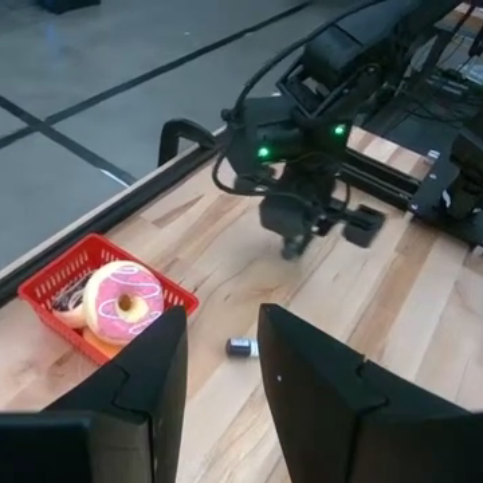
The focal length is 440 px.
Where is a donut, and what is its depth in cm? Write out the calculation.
Pixel: (124, 297)
Opposite edges: (90, 327), (149, 273)
Size in pixels = sqrt((149 - 90)^2 + (327 - 273)^2) = 80 px
Actual size ≈ 7.9 cm
Depth = focal length * actual size / size in pixels = 440 * 7.9 / 80 = 43.5 cm
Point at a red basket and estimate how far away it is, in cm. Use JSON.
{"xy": [94, 250], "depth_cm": 50.2}
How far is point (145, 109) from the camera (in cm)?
252.4
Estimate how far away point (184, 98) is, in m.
2.673
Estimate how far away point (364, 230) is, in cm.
48.4
